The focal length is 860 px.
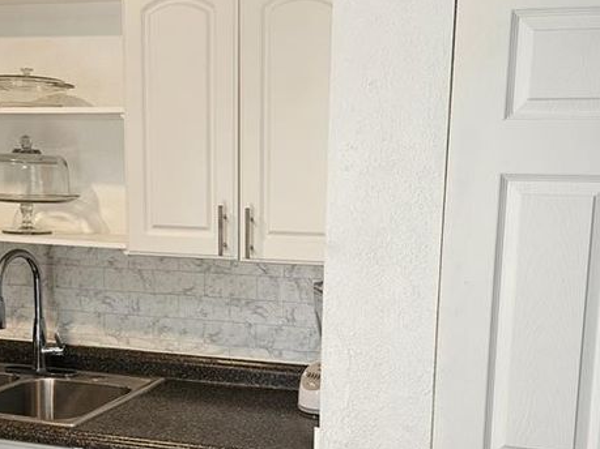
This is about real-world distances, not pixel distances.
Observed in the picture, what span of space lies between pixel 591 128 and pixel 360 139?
417mm

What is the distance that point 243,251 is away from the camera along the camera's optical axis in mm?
2338

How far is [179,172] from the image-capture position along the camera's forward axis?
93.1 inches

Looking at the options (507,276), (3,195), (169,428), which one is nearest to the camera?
(507,276)

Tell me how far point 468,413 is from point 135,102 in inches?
50.5

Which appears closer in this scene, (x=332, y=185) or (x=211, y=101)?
(x=332, y=185)

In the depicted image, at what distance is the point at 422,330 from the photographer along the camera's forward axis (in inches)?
64.8

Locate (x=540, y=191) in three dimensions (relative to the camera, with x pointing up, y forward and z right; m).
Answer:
(0.06, 1.58, 0.44)

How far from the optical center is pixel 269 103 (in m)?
2.29

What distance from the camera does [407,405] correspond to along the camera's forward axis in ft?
5.45

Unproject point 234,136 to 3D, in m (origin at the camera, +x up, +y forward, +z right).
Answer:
(0.23, 2.31, -0.17)

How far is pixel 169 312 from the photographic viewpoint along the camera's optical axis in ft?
8.93

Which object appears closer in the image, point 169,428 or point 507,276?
point 507,276

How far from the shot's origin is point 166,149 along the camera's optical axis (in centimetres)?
237

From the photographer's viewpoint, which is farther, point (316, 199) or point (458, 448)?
point (316, 199)

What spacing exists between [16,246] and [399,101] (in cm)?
170

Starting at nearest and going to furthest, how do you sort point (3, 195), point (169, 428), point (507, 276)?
point (507, 276), point (169, 428), point (3, 195)

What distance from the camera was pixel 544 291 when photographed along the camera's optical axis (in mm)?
1583

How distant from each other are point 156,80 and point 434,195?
103 centimetres

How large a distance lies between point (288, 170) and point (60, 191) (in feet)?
2.68

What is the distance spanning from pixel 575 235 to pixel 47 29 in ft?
6.19

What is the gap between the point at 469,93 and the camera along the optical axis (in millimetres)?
1604

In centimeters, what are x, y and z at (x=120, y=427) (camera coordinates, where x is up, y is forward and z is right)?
(-52, 217, -46)
